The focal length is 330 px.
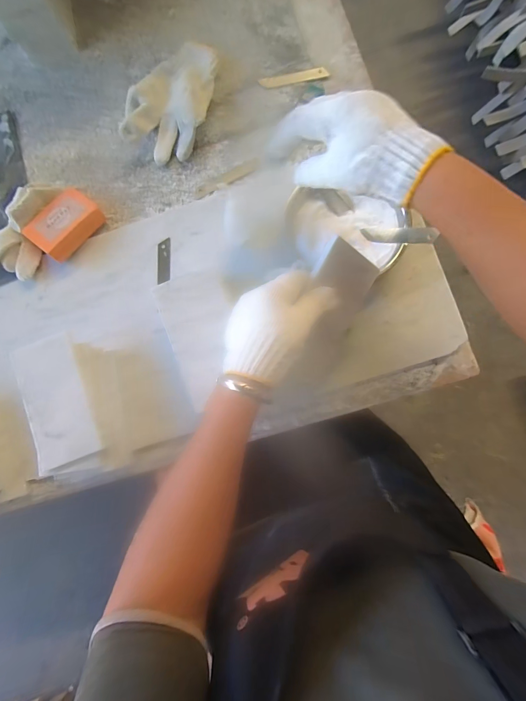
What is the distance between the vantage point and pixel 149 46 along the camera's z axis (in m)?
0.52

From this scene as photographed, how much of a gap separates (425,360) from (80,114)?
63.2 centimetres

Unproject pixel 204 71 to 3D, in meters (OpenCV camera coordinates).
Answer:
(-0.084, -0.404, 0.478)

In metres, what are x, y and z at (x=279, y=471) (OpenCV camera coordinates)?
(0.032, 0.229, 0.623)

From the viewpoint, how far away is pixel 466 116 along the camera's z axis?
1316mm

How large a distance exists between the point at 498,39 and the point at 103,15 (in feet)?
4.17

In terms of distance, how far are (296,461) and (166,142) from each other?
1.867 feet

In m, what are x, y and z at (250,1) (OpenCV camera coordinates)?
(-0.019, -0.533, 0.504)

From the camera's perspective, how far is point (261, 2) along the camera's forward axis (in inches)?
19.78

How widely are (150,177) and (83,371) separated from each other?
11.84 inches

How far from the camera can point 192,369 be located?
0.38m

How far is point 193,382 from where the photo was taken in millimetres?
379

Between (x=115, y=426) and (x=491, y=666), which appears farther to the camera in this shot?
(x=115, y=426)

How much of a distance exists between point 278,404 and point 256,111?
1.399 feet

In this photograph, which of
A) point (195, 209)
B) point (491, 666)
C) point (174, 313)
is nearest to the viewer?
point (491, 666)

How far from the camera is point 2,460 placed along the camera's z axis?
1.485 feet

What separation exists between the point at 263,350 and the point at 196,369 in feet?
0.40

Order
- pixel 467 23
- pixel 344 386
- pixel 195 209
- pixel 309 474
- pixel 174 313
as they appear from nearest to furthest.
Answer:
pixel 174 313 → pixel 344 386 → pixel 195 209 → pixel 309 474 → pixel 467 23

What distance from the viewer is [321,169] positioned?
298 millimetres

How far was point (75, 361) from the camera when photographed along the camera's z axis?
0.40m

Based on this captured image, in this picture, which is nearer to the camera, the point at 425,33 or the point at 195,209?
the point at 195,209

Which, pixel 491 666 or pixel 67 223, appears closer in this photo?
pixel 491 666

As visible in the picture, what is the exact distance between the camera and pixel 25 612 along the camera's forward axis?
126.3 centimetres
